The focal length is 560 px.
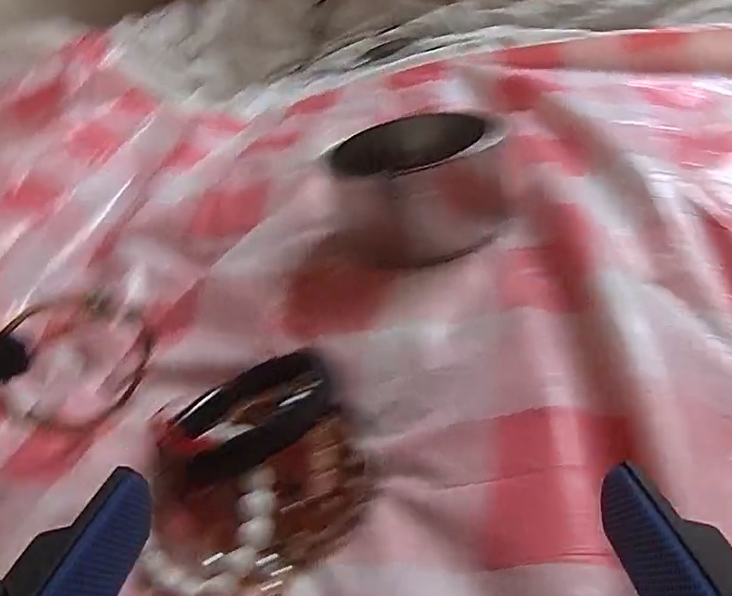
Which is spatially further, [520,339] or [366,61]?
[366,61]

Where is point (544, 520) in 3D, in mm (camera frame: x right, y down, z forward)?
(50, 62, 141)

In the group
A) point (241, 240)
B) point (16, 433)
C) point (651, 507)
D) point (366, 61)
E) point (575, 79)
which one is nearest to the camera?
point (651, 507)

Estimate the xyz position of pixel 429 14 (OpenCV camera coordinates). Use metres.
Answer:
(0.098, -0.448, 0.797)

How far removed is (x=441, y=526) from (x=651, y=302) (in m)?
0.113

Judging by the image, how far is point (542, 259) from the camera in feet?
0.804

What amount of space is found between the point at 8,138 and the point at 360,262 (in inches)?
15.77

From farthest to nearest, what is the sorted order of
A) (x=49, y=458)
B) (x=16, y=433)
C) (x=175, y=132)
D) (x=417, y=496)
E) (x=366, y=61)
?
(x=366, y=61)
(x=175, y=132)
(x=16, y=433)
(x=49, y=458)
(x=417, y=496)

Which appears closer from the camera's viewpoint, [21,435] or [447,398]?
[447,398]

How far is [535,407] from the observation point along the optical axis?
17.9cm

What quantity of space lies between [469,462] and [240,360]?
0.415 ft

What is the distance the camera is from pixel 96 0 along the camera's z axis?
0.913 metres

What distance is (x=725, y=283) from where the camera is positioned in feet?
0.614

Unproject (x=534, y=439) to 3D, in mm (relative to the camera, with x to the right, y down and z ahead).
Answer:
(54, 45, 168)

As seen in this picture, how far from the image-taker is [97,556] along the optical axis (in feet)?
0.273

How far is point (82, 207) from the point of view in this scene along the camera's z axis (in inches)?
17.67

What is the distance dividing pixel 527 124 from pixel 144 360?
0.938ft

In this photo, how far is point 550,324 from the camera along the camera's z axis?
0.208 metres

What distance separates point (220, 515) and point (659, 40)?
494 millimetres

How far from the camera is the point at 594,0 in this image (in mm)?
672

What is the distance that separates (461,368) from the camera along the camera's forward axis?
207 mm

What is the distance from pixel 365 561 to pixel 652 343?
4.69 inches

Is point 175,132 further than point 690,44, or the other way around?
point 175,132
